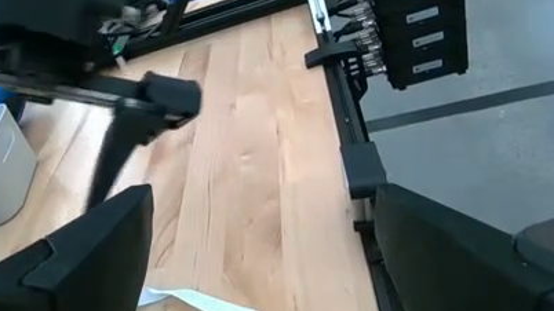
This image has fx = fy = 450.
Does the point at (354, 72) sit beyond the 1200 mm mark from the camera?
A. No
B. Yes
A
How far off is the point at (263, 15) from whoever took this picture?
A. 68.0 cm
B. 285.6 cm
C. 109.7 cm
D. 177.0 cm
A
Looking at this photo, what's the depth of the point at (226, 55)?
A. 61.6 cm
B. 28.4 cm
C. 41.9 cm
A
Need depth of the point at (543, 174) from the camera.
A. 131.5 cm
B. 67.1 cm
A
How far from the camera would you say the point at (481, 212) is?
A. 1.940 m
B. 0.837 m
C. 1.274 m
C
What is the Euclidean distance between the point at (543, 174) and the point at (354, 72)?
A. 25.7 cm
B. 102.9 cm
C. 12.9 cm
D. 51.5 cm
B
